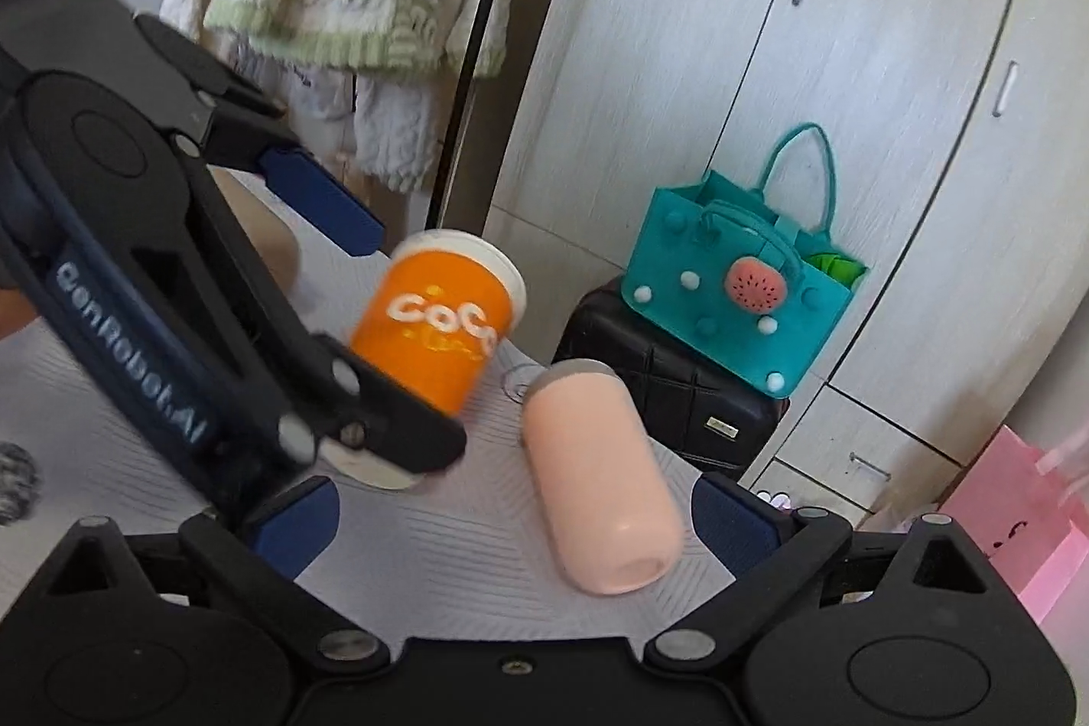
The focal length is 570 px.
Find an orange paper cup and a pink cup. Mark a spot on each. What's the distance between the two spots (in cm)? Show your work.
Orange paper cup: pixel (450, 297), depth ≈ 29.2 cm
Pink cup: pixel (616, 525), depth ≈ 23.4 cm
Difference across the image ≈ 12.7 cm
Depth difference = 29.2 - 23.4 = 5.8 cm
Distance = √(difference across the image² + depth difference²) = √(12.7² + 5.8²) = 14.0 cm
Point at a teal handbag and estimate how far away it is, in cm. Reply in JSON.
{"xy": [730, 276], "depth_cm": 67.9}
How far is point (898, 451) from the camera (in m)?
0.852
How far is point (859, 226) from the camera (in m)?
0.752
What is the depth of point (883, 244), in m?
0.741
